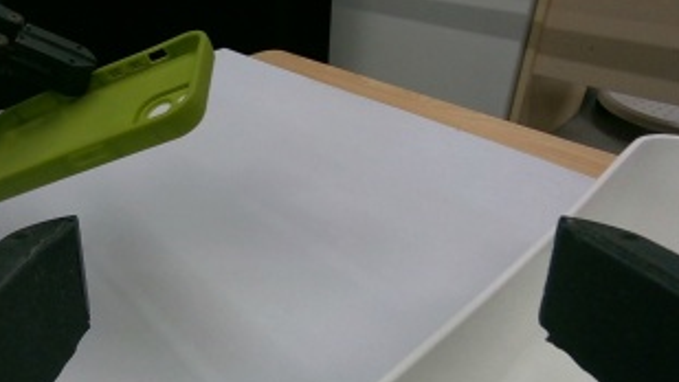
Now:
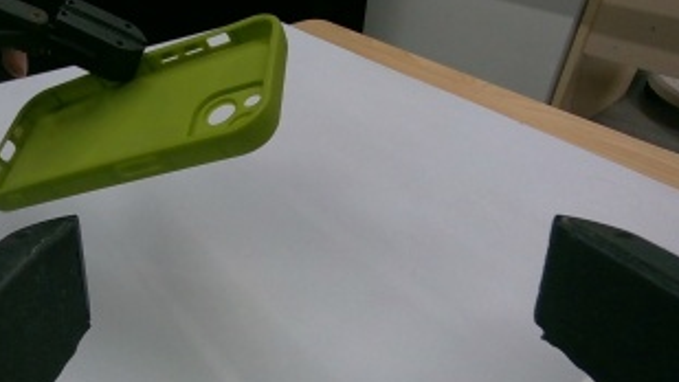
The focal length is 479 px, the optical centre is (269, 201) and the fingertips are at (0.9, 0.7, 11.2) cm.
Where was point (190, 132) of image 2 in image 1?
[132, 125]
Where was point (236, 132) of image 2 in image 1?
[169, 118]
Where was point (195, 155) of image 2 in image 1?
[137, 141]
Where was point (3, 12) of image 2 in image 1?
out of view
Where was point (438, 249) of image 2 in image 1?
[383, 241]
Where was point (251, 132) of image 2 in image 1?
[182, 117]
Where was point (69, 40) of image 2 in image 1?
[27, 60]
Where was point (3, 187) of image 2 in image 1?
out of view
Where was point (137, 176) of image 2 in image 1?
[88, 165]
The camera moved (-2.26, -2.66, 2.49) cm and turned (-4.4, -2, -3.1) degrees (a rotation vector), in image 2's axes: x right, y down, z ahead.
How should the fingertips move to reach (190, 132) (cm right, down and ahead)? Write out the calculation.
Match in image 1: (132, 125)
Lens distortion: small
Without the rotation = (132, 125) rotated by (4.4, 2, 3.1) degrees = (153, 81)
Shift in y = 81 − 132 = -51 px
Pixels from centre = 81 − 201 = -120 px
Depth = (focal length × move down − pixels from centre × move ahead) ÷ shift = (479 × (-2.66) − (-120) × 2.49) ÷ (-51) = (-1274.14 − (-298.8)) ÷ (-51) = -975.34 ÷ (-51) = 19.1 cm
Right of the camera = (x − centre x) × depth ÷ focal length = (190 − 269) × 19.1 ÷ 479 = -3.2 cm
Down from the camera = (y − centre y) × depth ÷ focal length = (132 − 201) × 19.1 ÷ 479 = -2.8 cm
From the fingertips = (right, down, depth) − fingertips = (-3.2, -2.8, 19.1) − (0.9, 0.7, 11.2) = (-4.1, -3.5, 7.9) cm
Would the fingertips close on that exact spot? no
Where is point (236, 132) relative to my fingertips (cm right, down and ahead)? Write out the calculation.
Match in image 1: (169, 118)
Lens distortion: small
Without the rotation = (169, 118) rotated by (4.4, 2, 3.1) degrees = (190, 75)
Shift in y = 75 − 132 = -57 px
Pixels from centre = 75 − 201 = -126 px
Depth = (focal length × move down − pixels from centre × move ahead) ÷ shift = (479 × (-2.66) − (-126) × 2.49) ÷ (-57) = (-1274.14 − (-313.74)) ÷ (-57) = -960.4 ÷ (-57) = 16.8 cm
Right of the camera = (x − centre x) × depth ÷ focal length = (236 − 269) × 16.8 ÷ 479 = -1.2 cm
Down from the camera = (y − centre y) × depth ÷ focal length = (132 − 201) × 16.8 ÷ 479 = -2.4 cm
From the fingertips = (right, down, depth) − fingertips = (-1.2, -2.4, 16.8) − (0.9, 0.7, 11.2) = (-2.1, -3.1, 5.6) cm
Would the fingertips close on that exact spot? no
